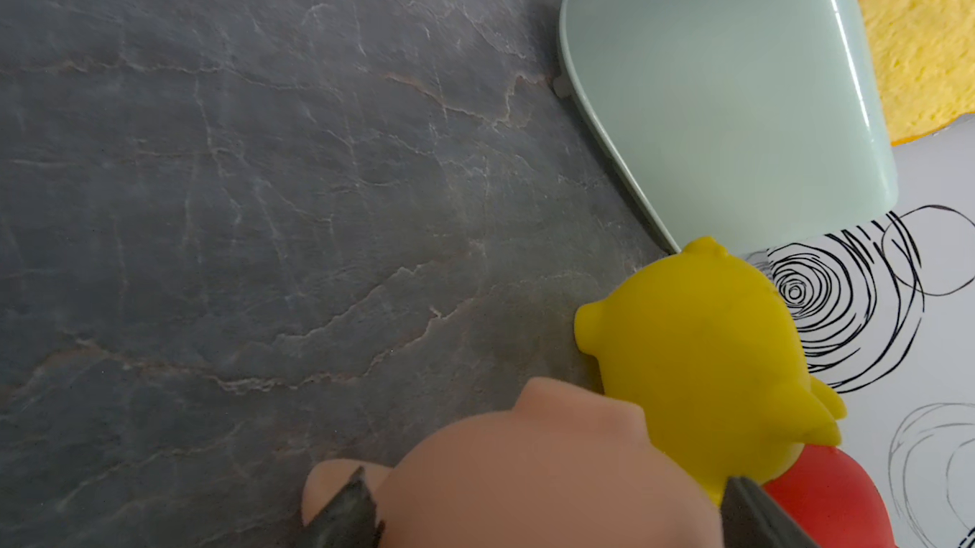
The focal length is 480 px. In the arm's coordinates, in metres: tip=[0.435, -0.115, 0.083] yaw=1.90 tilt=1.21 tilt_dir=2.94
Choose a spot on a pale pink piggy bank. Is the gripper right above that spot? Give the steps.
Pale pink piggy bank: pixel (554, 539)
Where the gripper would land: (545, 494)
Offset right in the picture ~ -0.002 m
Offset up in the picture ~ -0.007 m
Picture right, in the arm's axes = (cos(yaw), sin(yaw)) = (cos(1.90), sin(1.90)) = (-0.323, 0.946)
Picture up, in the arm's axes = (-sin(yaw), cos(yaw)) = (-0.946, -0.323)
Move = offset right * picture right + offset up * picture up = -0.002 * (-0.323, 0.946) + (-0.007) * (-0.946, -0.323) = (0.007, 0.000) m
Goal = tip + move = (0.435, -0.115) + (0.007, 0.000) = (0.442, -0.115) m
Distance to move = sqrt(0.007**2 + 0.000**2) = 0.007 m
Lined up (within 0.02 m)? 0.007 < 0.02, so yes
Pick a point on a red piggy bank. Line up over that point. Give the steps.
Red piggy bank: pixel (838, 524)
Where the gripper would land: (545, 494)
Offset right in the picture ~ 0.332 m
Offset up in the picture ~ -0.021 m
Picture right, in the arm's axes = (cos(yaw), sin(yaw)) = (cos(1.90), sin(1.90)) = (-0.323, 0.946)
Picture up, in the arm's axes = (-sin(yaw), cos(yaw)) = (-0.946, -0.323)
Move = offset right * picture right + offset up * picture up = 0.332 * (-0.323, 0.946) + (-0.021) * (-0.946, -0.323) = (-0.087, 0.321) m
Goal = tip + move = (0.435, -0.115) + (-0.087, 0.321) = (0.348, 0.206) m
Distance to move = sqrt((-0.087)**2 + 0.321**2) = 0.333 m
Lined up already (within 0.02 m)? 0.333 >= 0.02, so no
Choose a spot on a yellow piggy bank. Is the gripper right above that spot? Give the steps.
Yellow piggy bank: pixel (695, 354)
Where the gripper would land: (545, 494)
Offset right in the picture ~ 0.131 m
Offset up in the picture ~ 0.050 m
Picture right, in the arm's axes = (cos(yaw), sin(yaw)) = (cos(1.90), sin(1.90)) = (-0.323, 0.946)
Picture up, in the arm's axes = (-sin(yaw), cos(yaw)) = (-0.946, -0.323)
Move = offset right * picture right + offset up * picture up = 0.131 * (-0.323, 0.946) + 0.050 * (-0.946, -0.323) = (-0.090, 0.108) m
Goal = tip + move = (0.435, -0.115) + (-0.090, 0.108) = (0.345, -0.007) m
Distance to move = sqrt((-0.090)**2 + 0.108**2) = 0.141 m
Lined up (within 0.02 m)? 0.141 >= 0.02, so no
